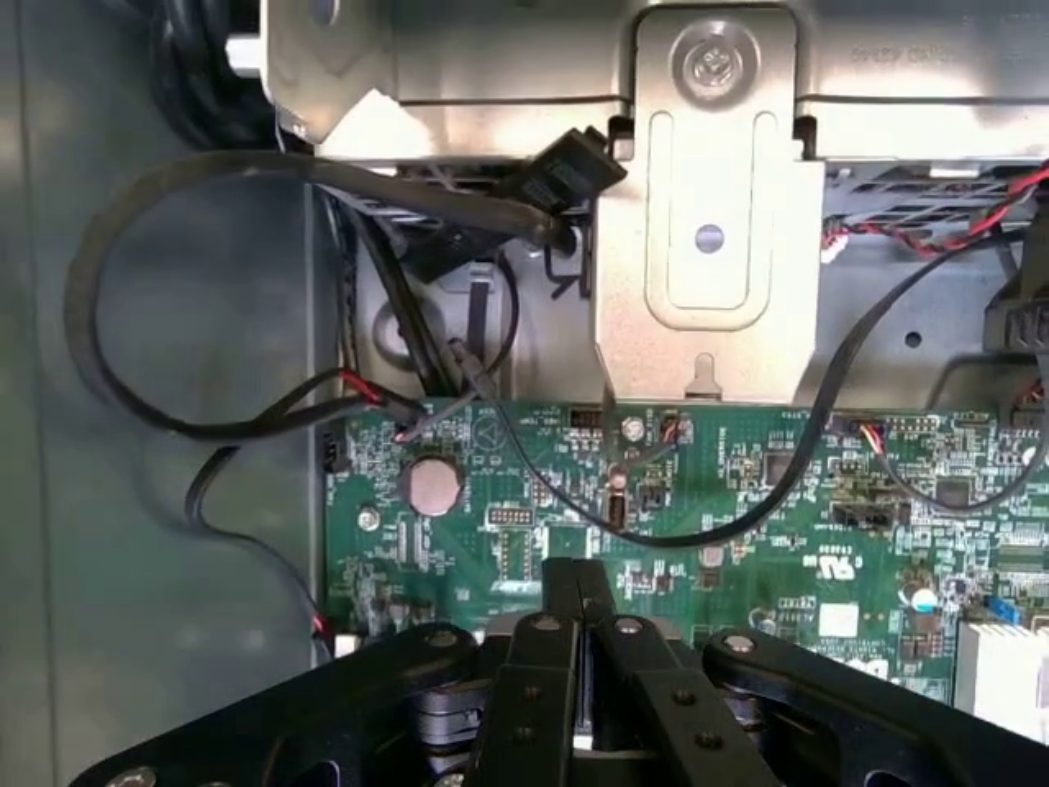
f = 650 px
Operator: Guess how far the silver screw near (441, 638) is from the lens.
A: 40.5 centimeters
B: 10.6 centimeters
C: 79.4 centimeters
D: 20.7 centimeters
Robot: B: 10.6 centimeters
